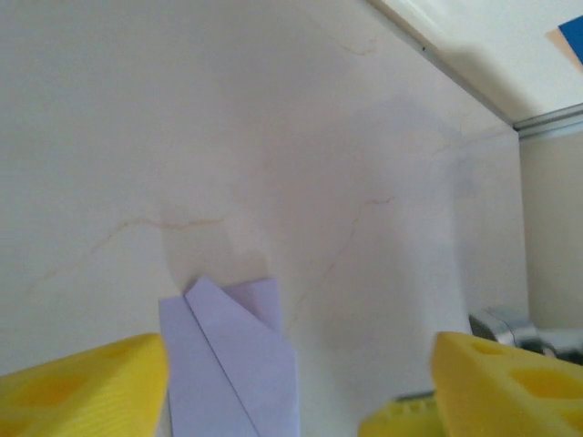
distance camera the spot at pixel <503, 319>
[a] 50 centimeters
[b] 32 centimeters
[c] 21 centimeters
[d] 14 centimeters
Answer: c
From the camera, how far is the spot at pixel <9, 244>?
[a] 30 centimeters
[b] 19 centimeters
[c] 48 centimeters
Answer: b
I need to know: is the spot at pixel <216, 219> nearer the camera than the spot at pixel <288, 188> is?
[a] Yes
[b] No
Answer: a
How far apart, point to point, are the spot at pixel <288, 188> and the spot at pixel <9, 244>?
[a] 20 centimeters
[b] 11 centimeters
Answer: a
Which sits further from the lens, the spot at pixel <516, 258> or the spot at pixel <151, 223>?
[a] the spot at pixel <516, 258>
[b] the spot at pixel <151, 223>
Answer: a
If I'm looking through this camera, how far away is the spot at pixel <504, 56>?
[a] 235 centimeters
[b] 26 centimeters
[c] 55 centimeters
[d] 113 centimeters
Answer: c
